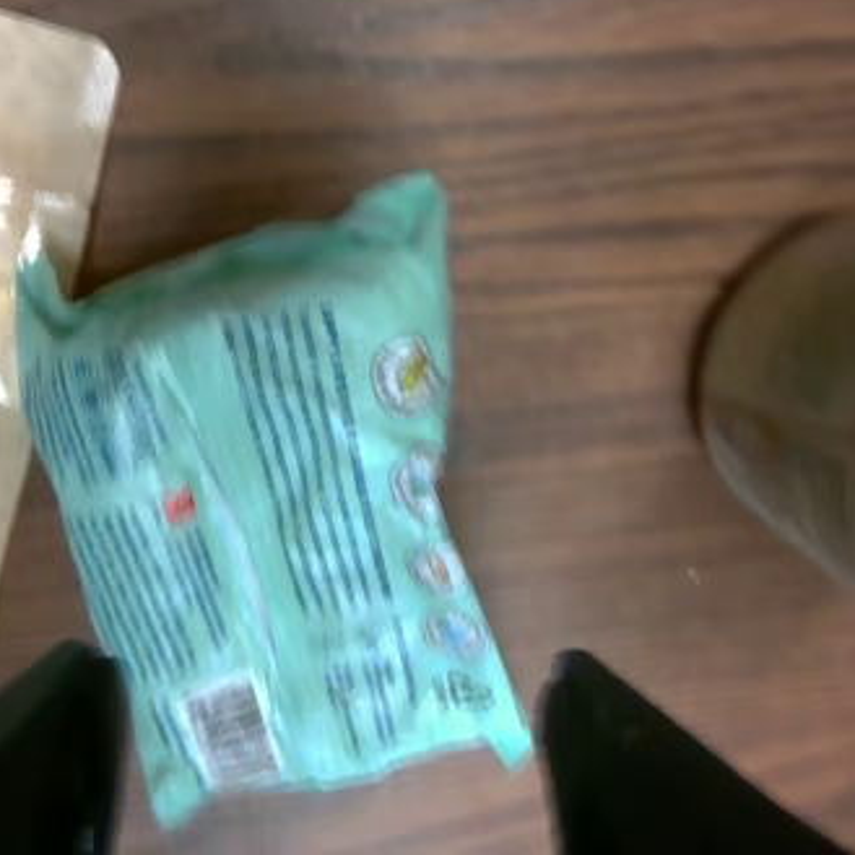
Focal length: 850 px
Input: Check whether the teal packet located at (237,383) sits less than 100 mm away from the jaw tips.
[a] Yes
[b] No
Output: a
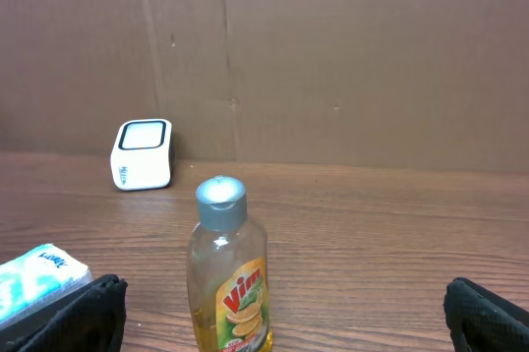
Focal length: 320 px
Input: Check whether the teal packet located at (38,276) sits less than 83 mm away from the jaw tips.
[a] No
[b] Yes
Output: a
